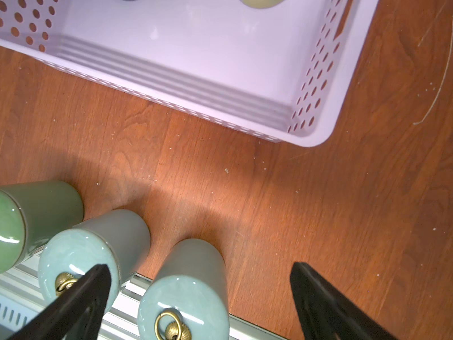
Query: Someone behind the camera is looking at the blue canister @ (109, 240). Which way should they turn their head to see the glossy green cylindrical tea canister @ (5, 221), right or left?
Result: Left
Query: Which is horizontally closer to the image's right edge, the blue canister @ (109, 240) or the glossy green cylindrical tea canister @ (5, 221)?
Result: The blue canister
